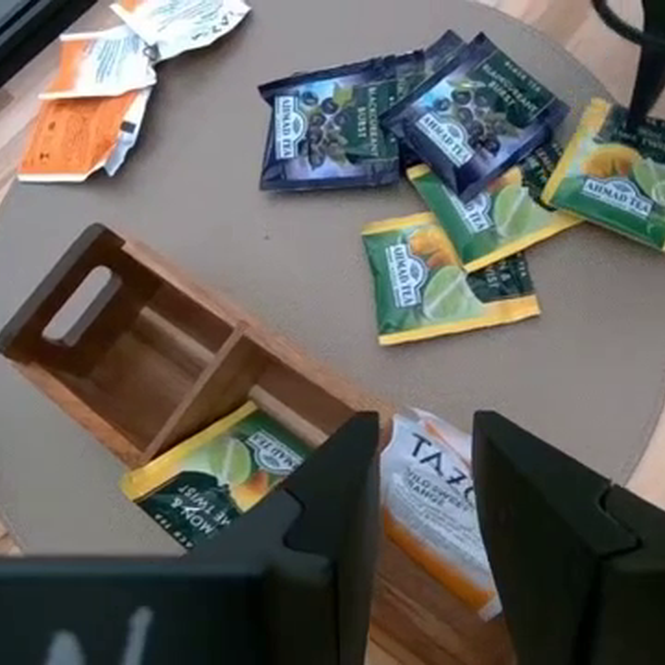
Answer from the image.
**Question:** Which half of the photo should I crop off to remove the yellow-green tea sachet at 213,484, left or right?
**Answer:** Left.

**Question:** If this image were displayed mirrored, would the yellow-green tea sachet at 213,484 show up on the left or right half?
**Answer:** Right.

**Question:** Would pulling the narrow wooden tray at 130,370 to the left bring it closer to the centre of the photo?
**Answer:** No.

**Question:** With the gripper at the image centre, which of its sides is more likely to bump the narrow wooden tray at 130,370, left or right?
**Answer:** Left.

